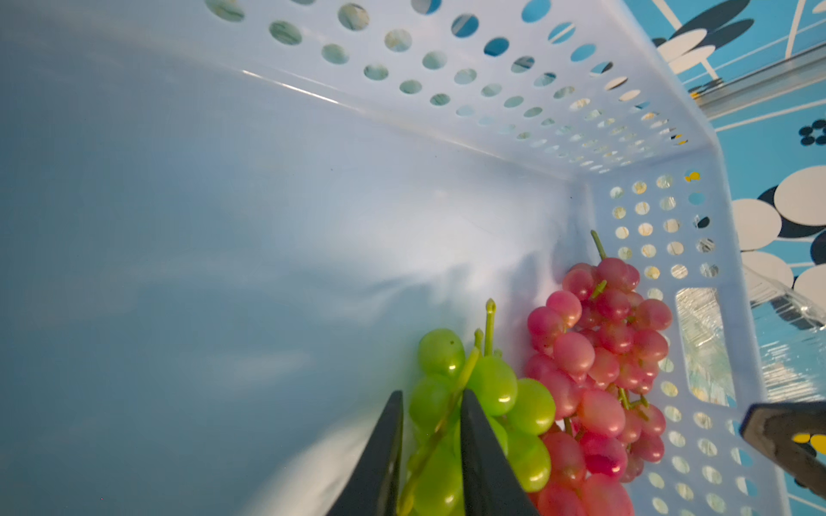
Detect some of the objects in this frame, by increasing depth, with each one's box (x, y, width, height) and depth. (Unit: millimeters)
1. light blue plastic basket: [0, 0, 788, 516]; 86 mm
2. red grape bunch: [525, 232, 147, 284]; 182 mm

